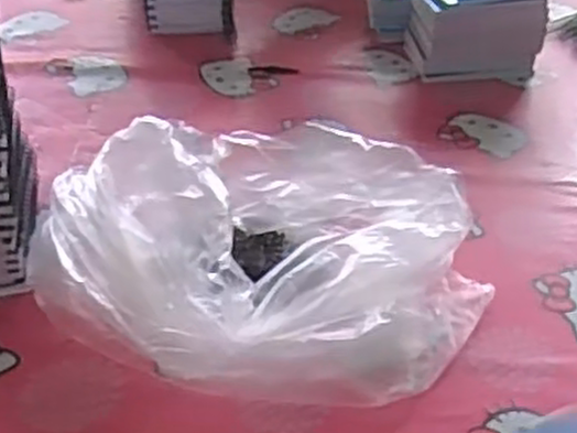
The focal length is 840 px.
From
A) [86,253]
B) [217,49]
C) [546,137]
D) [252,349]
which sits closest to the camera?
[252,349]

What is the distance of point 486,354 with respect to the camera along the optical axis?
24.33 inches

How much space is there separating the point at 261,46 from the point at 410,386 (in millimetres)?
528

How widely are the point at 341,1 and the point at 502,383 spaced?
63.1cm

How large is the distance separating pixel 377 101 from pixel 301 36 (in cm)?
16.2

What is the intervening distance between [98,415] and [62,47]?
1.674ft

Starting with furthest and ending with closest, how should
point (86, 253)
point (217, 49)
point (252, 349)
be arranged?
point (217, 49) > point (86, 253) > point (252, 349)

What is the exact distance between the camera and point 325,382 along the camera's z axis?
1.837 ft

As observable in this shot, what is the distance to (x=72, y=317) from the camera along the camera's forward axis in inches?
24.92

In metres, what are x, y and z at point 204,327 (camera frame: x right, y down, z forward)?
(-0.055, 0.073, 0.549)

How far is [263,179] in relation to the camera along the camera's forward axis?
0.660m

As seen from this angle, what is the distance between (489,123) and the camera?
2.824 feet

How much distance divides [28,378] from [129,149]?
18.1 cm

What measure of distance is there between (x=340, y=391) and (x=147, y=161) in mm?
227

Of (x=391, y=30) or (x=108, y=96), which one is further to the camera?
(x=391, y=30)

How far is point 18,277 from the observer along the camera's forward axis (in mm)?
653

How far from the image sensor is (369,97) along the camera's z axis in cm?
90.0

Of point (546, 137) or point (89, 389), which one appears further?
point (546, 137)

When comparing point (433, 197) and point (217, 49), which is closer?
point (433, 197)

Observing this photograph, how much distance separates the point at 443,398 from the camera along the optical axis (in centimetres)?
58.1

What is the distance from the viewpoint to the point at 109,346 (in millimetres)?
618

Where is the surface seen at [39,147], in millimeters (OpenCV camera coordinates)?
(-233, -65, 798)

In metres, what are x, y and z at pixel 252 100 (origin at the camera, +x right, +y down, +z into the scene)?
(-0.038, -0.123, 0.894)
